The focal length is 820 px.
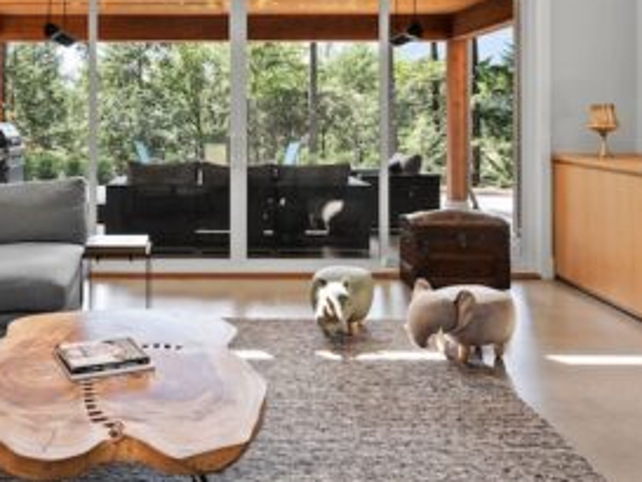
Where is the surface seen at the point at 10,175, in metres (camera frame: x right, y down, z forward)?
(-2.46, -0.51, 6.22)

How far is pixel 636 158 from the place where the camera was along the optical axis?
6130mm

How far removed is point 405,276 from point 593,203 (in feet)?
4.45

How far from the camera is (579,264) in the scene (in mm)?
6240

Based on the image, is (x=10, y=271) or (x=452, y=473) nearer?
(x=452, y=473)

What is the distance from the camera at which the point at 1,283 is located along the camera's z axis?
12.4ft

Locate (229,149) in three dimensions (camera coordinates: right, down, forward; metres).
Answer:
(-0.72, -0.72, 6.36)

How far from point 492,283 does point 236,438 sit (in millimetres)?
3874

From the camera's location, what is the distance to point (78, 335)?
10.1ft

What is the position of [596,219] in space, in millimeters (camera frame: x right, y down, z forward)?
(1831, -168, 5947)

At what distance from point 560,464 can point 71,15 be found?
4.78 m

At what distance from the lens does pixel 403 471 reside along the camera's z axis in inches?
118

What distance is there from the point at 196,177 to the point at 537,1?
2.95 metres

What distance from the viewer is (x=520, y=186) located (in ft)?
22.3

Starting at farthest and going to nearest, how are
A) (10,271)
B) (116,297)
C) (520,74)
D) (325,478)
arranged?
(520,74)
(116,297)
(10,271)
(325,478)

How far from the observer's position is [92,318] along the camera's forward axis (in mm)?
3317

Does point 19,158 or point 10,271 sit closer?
point 10,271

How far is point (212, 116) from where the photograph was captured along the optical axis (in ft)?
20.8

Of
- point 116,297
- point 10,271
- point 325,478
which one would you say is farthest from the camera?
point 116,297

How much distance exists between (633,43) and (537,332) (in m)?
2.78

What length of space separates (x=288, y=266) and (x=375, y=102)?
1459 millimetres

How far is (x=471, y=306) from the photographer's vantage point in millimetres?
4129
